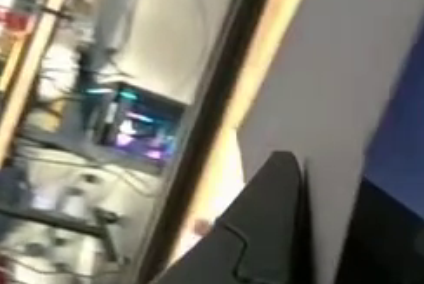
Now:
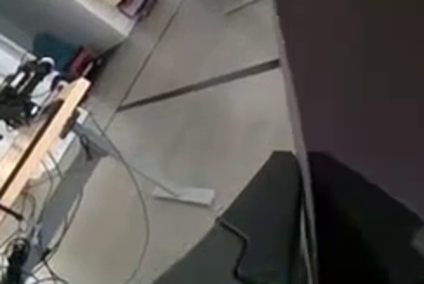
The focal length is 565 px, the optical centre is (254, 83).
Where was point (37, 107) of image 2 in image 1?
out of view
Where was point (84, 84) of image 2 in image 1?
out of view
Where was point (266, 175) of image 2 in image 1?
on the gripper
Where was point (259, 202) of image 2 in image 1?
on the gripper
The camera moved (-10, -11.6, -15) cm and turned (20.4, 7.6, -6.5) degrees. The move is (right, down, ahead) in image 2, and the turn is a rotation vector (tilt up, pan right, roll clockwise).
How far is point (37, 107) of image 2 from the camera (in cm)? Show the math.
Match in image 1: out of view, so can't triangulate
Estimated depth ≈ 278.3 cm
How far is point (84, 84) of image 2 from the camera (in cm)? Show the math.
Match in image 1: out of view, so can't triangulate
Estimated depth ≈ 260.9 cm
